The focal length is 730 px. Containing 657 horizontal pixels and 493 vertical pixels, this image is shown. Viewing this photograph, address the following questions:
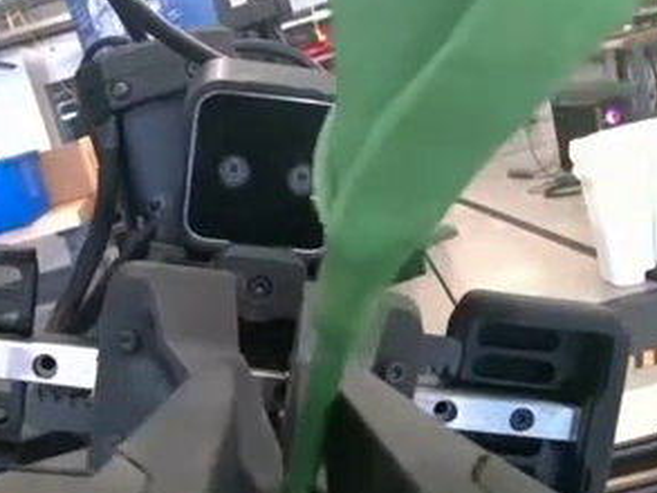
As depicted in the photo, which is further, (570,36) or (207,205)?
(207,205)

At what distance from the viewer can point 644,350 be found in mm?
2869

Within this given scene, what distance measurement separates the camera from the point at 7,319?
0.17m

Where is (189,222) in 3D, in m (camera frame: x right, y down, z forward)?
(-0.042, -0.007, 0.211)

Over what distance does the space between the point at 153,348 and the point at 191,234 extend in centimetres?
6.2

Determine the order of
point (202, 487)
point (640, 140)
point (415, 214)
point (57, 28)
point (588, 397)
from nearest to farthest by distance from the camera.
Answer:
point (202, 487), point (415, 214), point (588, 397), point (640, 140), point (57, 28)

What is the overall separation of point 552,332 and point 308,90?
3.58 inches

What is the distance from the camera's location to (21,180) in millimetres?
2115

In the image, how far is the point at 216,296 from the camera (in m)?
0.16

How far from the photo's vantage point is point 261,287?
181 mm

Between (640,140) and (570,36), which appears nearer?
(570,36)

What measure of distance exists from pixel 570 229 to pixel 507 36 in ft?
14.64

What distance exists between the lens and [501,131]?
0.08 m

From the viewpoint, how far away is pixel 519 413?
0.20 m

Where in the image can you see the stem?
(326,350)

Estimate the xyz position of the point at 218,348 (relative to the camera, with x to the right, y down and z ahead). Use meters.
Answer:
(-0.024, 0.022, 0.151)

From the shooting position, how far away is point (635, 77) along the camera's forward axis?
4.75 metres

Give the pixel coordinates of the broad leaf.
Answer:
(469, 19)

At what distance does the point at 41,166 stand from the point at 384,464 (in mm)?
2460
